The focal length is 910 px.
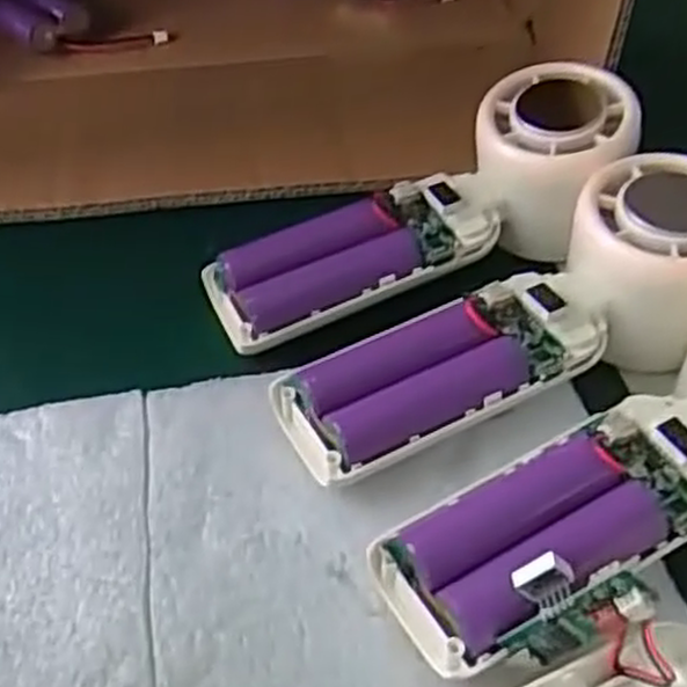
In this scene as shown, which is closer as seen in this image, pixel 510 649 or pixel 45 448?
pixel 510 649

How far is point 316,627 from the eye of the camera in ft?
0.822

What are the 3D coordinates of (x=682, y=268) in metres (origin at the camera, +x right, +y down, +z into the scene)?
(0.104, -0.023, 0.287)

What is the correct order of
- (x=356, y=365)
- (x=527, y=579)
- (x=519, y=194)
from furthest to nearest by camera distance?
(x=519, y=194), (x=356, y=365), (x=527, y=579)

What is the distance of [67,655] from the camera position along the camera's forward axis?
242 mm

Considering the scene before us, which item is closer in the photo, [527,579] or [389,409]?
[527,579]

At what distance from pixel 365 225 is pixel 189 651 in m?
0.159

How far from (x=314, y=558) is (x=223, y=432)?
52mm

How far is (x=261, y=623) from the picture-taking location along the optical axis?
0.249 m

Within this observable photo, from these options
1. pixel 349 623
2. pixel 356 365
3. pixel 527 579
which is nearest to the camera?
pixel 527 579

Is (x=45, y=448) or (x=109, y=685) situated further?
(x=45, y=448)

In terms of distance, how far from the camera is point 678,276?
0.288 metres

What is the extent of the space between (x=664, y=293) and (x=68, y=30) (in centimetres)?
30.4

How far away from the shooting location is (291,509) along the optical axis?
0.274m

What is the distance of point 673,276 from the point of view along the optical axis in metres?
0.289

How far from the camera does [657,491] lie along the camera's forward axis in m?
0.259

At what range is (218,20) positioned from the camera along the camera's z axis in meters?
0.462

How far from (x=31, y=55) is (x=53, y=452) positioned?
233mm

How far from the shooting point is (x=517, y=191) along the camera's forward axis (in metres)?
0.330

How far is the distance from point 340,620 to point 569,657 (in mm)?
61

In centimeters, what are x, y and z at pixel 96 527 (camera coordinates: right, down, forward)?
(-7.3, 5.5, 26.6)

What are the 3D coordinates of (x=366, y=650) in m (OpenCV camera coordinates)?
(0.006, 0.082, 0.247)

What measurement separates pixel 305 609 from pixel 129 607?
0.049 m
